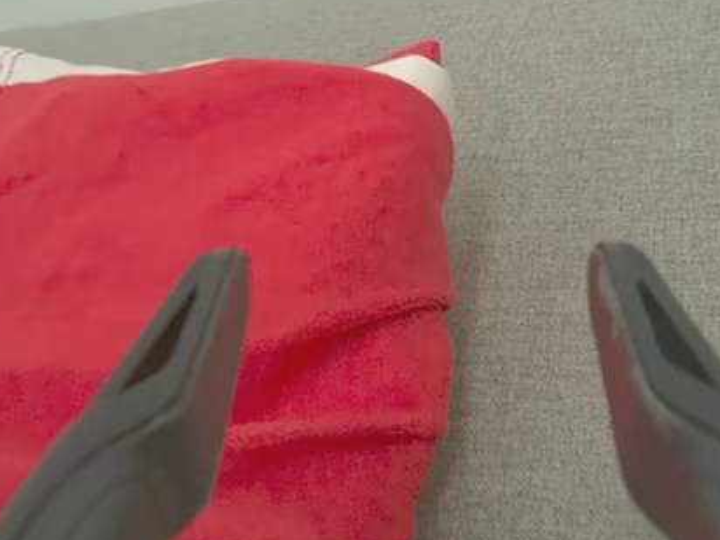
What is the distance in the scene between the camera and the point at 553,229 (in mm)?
213

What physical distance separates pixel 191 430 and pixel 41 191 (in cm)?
13.3

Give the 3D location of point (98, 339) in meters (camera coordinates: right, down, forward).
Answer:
(-0.049, 0.013, 0.169)

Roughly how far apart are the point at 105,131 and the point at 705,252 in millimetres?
142

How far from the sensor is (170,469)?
0.085 m

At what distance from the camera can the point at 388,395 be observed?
15.9 centimetres

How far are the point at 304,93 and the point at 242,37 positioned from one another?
199mm

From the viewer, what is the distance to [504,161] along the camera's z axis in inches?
9.51

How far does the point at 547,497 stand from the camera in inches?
6.31

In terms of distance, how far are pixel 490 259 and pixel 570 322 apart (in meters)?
0.031

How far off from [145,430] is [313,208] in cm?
10.2

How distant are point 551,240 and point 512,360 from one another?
0.039 metres

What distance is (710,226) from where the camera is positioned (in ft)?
0.640

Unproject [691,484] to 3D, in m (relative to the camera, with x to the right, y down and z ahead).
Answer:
(0.030, 0.020, 0.076)

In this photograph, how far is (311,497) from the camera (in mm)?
147

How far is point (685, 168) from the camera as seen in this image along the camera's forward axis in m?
0.213

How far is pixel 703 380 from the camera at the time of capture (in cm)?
8.6

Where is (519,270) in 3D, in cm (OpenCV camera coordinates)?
(3.9, 0.0, 20.6)
